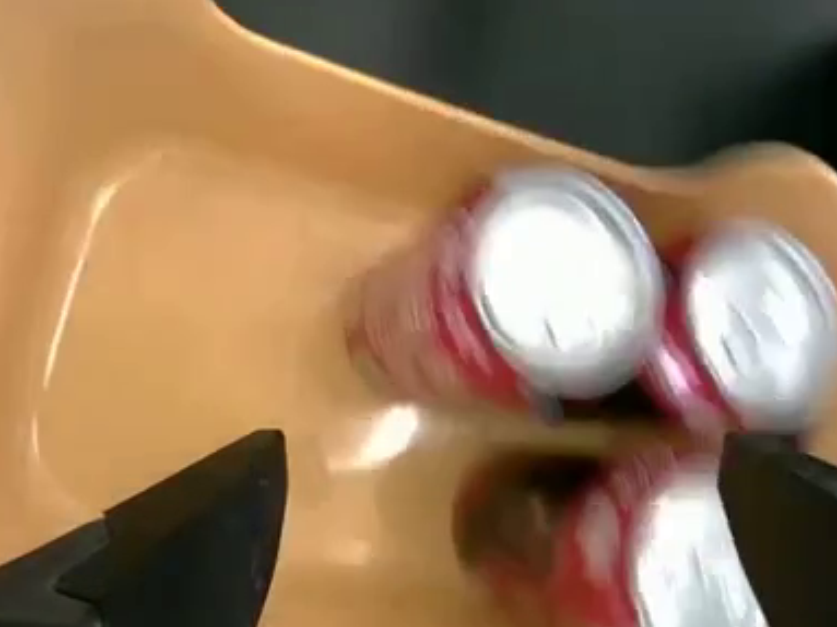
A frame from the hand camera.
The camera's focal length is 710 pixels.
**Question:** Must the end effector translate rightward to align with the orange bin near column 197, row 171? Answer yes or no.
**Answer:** No

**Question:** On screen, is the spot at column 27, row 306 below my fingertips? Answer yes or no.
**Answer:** No

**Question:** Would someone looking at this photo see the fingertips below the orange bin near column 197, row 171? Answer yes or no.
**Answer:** Yes

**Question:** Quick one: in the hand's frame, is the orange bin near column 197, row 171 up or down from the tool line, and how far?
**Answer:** 2.3 cm up

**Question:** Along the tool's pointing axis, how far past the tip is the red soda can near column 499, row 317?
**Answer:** Roughly 6.3 cm

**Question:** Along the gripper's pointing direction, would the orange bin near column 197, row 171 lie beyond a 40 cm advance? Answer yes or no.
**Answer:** No

